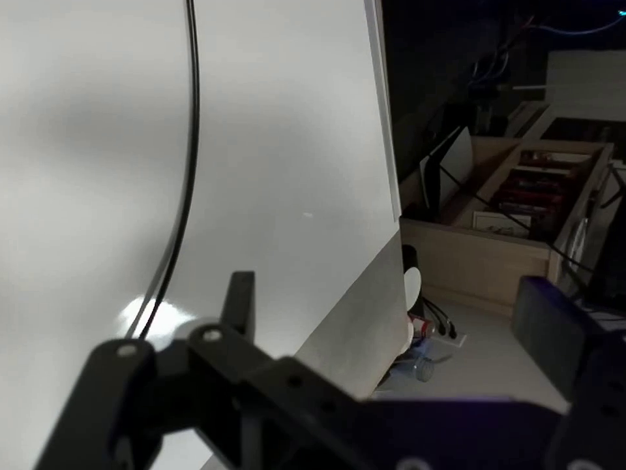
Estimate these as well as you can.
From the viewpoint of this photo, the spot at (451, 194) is 2.71 metres away.
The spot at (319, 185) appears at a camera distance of 0.39 metres.
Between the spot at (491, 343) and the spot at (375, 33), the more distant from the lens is the spot at (491, 343).
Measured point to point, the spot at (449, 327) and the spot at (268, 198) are 2.00 metres apart.
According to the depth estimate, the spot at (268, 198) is 0.34 metres from the camera.
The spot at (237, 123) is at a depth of 0.30 metres.
